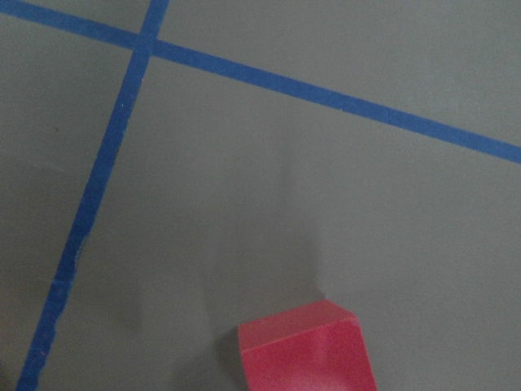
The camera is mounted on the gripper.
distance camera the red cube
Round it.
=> 6 inches
